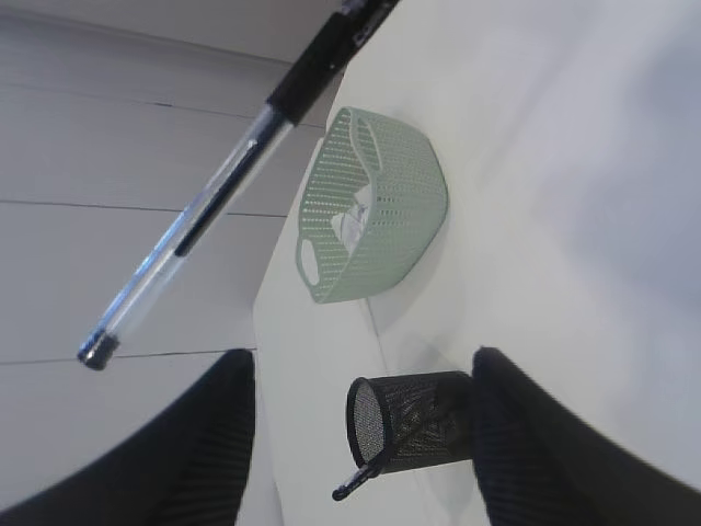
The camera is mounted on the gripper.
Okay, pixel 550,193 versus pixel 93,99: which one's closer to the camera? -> Pixel 550,193.
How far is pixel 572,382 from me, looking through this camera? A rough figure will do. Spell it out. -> Thirty-eight centimetres.
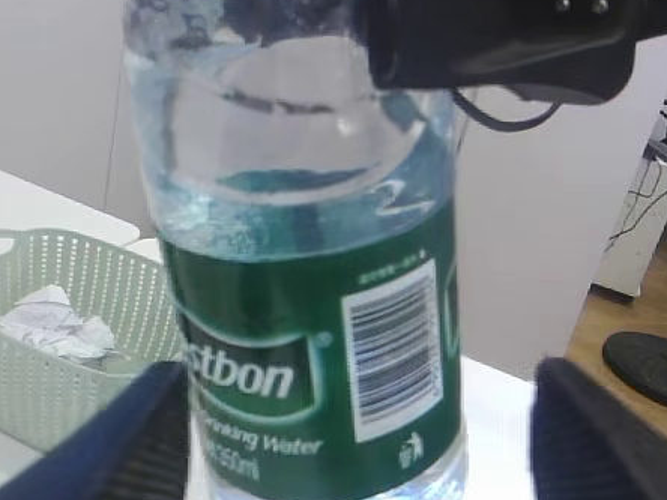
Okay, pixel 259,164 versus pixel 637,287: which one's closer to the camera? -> Pixel 259,164.
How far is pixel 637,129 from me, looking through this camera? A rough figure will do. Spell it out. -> One hundred seventy centimetres.
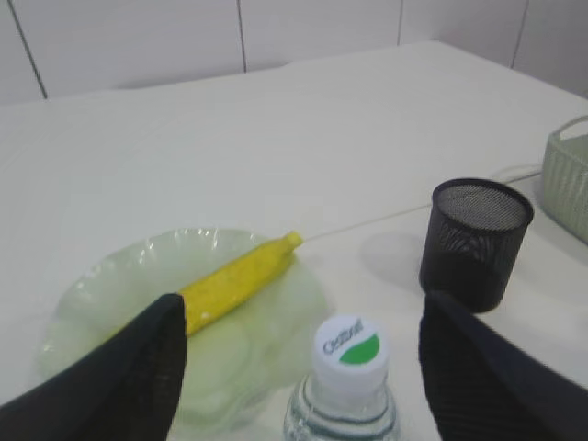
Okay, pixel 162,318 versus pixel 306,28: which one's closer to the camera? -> Pixel 162,318.
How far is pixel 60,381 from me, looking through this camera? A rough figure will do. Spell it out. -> Eight centimetres.
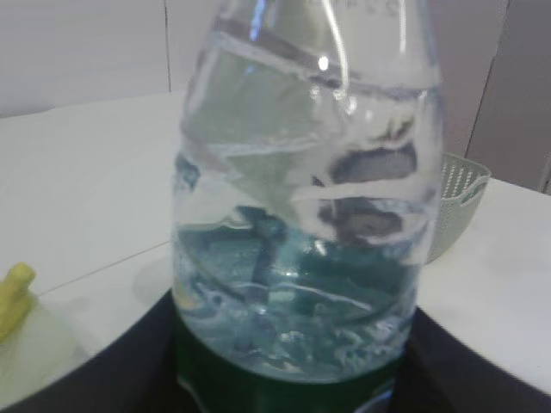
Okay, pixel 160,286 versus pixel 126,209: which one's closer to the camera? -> Pixel 160,286.
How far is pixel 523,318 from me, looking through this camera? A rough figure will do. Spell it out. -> Forty-one centimetres.
